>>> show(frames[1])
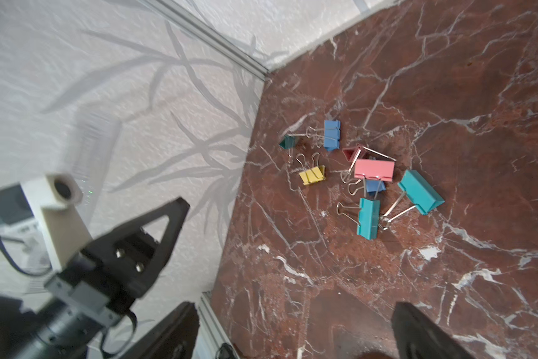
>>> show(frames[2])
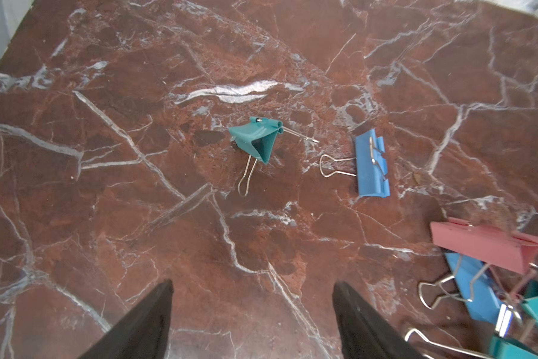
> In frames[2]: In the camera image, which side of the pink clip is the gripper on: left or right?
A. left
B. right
A
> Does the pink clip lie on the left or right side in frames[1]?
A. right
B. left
A
